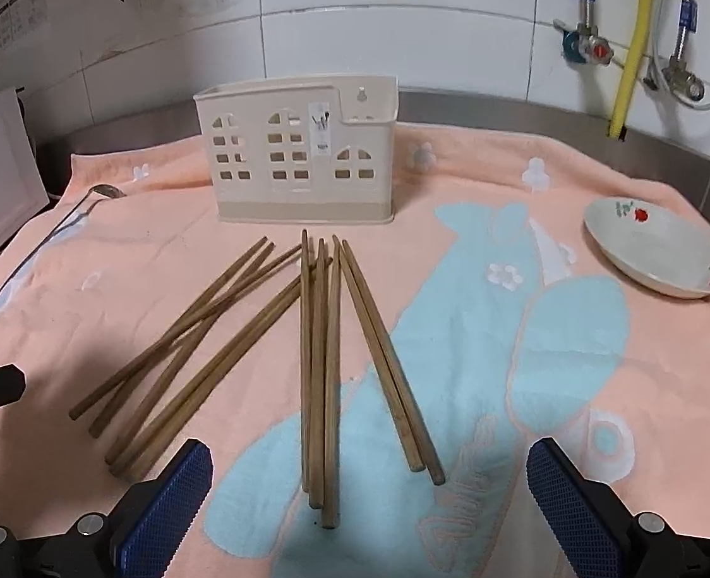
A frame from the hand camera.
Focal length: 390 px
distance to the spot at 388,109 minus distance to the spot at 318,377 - 0.12 m
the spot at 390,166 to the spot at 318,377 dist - 0.22 m
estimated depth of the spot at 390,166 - 0.35 m
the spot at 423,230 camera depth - 0.38 m
